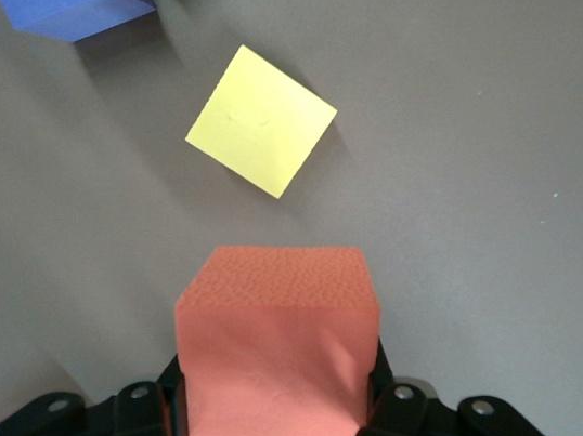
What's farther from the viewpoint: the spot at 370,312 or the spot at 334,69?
The spot at 334,69

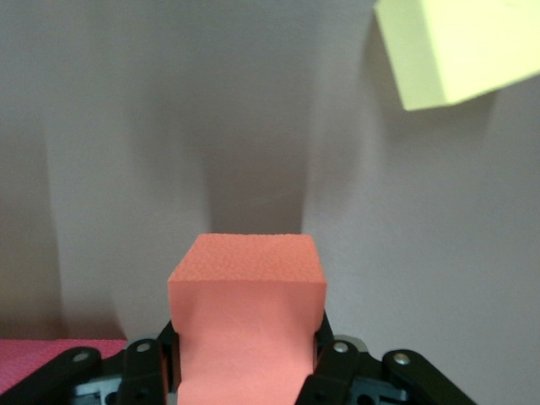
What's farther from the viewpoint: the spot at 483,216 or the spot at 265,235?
The spot at 483,216

